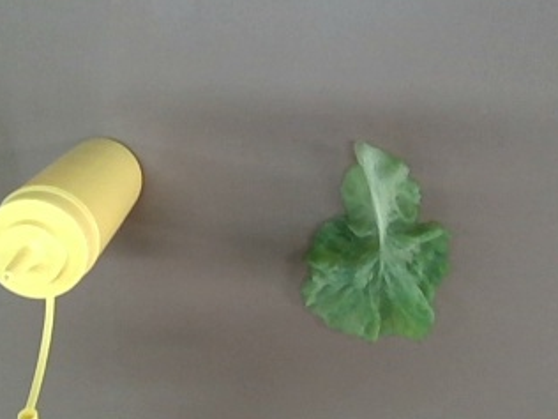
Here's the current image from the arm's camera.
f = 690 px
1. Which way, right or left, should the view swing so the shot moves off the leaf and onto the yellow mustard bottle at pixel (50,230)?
left
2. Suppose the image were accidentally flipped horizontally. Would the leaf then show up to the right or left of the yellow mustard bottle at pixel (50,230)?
left
